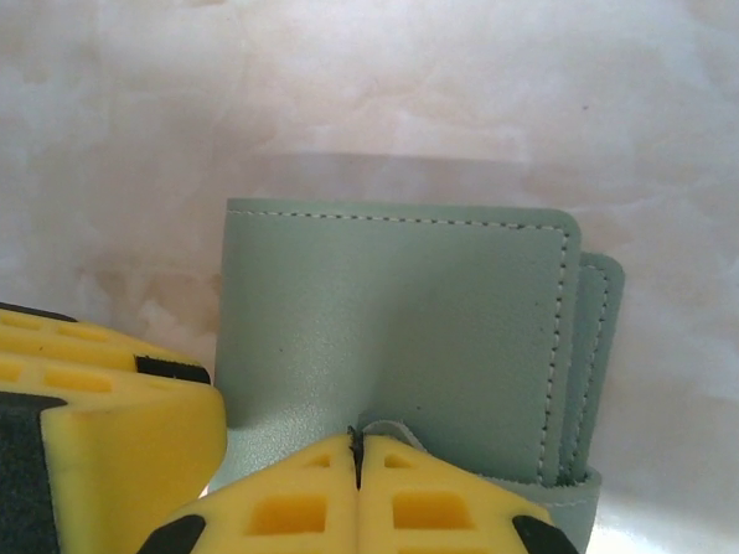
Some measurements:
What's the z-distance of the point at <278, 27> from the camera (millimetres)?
Looks like 110 mm.
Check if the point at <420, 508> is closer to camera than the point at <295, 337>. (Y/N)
Y
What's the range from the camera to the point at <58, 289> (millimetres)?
135 mm, roughly.
